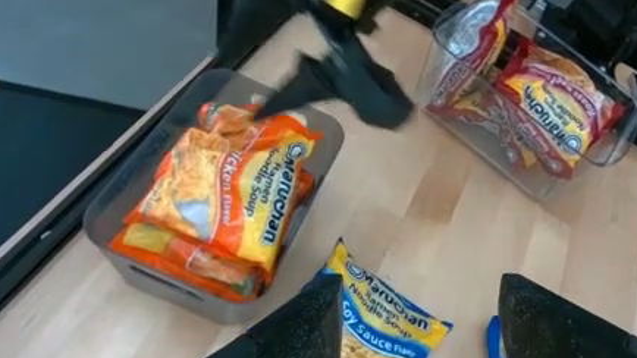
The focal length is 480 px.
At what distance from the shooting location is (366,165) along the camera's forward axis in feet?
1.72

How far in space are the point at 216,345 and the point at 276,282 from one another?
7.3cm

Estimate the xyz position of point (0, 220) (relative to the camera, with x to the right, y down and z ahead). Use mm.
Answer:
(-747, 103, 1210)

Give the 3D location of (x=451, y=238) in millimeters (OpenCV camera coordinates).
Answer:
(142, 64, 492)

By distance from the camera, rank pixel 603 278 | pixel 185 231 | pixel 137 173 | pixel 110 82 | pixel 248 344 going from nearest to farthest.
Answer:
pixel 248 344, pixel 185 231, pixel 137 173, pixel 603 278, pixel 110 82

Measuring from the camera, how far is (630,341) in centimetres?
6.5

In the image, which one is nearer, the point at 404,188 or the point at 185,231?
the point at 185,231

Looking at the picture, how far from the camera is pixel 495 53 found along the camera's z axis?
511mm

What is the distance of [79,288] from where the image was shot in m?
0.40

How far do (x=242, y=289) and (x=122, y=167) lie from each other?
0.469ft

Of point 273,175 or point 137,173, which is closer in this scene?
point 273,175

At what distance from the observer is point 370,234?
0.48 m

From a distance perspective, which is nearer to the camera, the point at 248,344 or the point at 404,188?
the point at 248,344

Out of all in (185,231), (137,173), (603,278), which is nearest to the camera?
(185,231)

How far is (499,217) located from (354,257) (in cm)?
18.5

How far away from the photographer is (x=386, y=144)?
54.6cm

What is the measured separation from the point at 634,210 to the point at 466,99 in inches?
10.91

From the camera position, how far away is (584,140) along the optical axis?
1.492ft

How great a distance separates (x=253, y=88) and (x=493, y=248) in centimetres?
30.7

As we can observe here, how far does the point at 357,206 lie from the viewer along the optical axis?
1.613 ft

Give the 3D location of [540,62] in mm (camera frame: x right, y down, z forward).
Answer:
(239, -126, 493)

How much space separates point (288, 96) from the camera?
1.032ft

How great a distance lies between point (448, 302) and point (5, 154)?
4.176 feet
